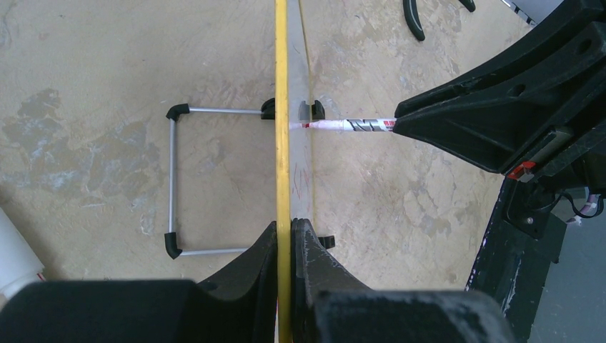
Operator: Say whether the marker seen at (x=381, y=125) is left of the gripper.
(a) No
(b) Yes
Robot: (a)
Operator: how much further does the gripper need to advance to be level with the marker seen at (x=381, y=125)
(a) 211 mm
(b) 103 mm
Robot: (b)
